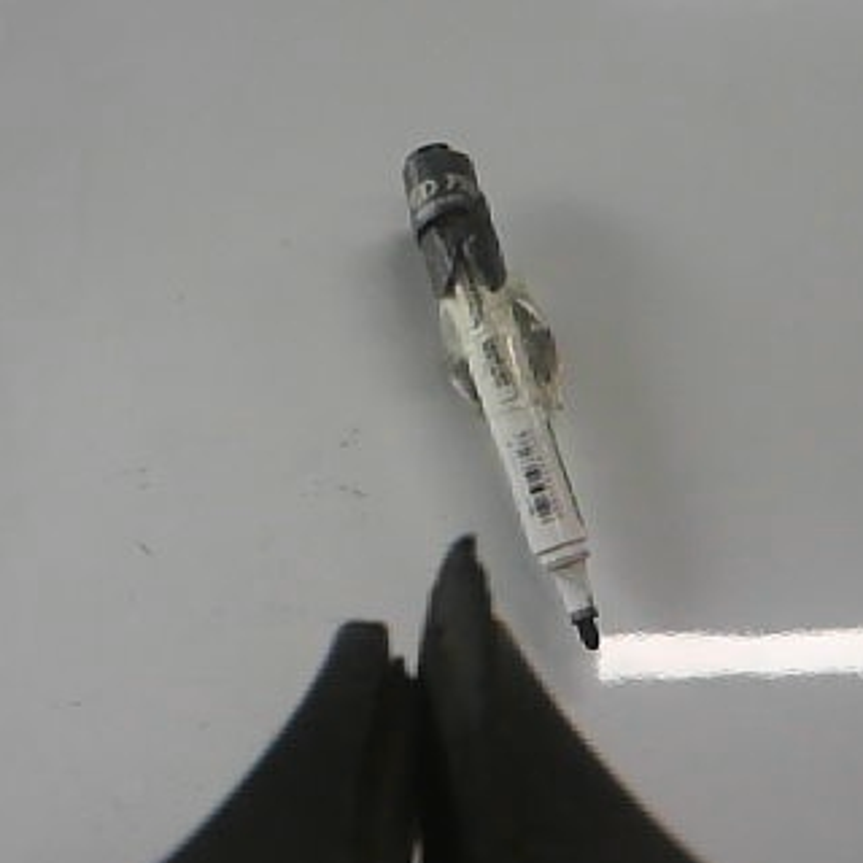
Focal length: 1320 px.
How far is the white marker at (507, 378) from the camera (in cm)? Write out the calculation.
True span: about 12.7 cm
Edge pixels: (448, 149), (570, 618)
Span in the image = sqrt((570 - 448)^2 + (618 - 149)^2) = 485 px
Depth = focal length * true span / span in the image = 1320 * 12.7 / 485 = 34.6 cm
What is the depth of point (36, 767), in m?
0.346
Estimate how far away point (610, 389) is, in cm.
36.1
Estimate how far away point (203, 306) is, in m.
0.374
